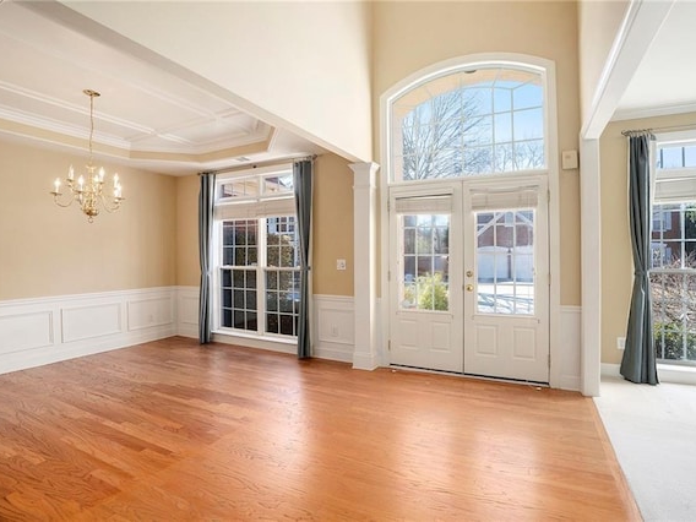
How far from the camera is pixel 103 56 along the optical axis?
3028 mm

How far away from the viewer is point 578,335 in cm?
375

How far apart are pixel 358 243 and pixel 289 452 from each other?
2.63 metres

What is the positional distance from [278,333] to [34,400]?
2827 mm

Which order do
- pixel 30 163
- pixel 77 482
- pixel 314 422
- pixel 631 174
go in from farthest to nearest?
pixel 30 163 > pixel 631 174 > pixel 314 422 > pixel 77 482

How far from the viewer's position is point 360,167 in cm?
460

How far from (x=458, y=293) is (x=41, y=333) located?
534 centimetres

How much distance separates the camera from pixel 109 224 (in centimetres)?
580

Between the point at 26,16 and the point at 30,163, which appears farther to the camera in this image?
the point at 30,163

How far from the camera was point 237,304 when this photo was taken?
6241mm

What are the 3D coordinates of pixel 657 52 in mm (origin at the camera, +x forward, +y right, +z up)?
(3039, 2559, 1726)

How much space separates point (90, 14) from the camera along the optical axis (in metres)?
1.81

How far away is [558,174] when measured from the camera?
3811 mm

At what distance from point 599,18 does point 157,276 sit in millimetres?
6684

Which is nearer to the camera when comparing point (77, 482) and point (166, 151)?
point (77, 482)

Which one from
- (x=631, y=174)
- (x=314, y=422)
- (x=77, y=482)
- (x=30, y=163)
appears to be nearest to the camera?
(x=77, y=482)

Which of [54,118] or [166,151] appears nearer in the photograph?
[54,118]

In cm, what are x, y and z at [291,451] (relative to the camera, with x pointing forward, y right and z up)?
(268, -40, -135)

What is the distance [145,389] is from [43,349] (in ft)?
6.87

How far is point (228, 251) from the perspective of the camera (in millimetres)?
6335

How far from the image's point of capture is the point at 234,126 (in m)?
4.83

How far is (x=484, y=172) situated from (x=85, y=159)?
5.45 metres

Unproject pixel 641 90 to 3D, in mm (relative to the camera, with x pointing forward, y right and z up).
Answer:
(3598, 2871, 1670)
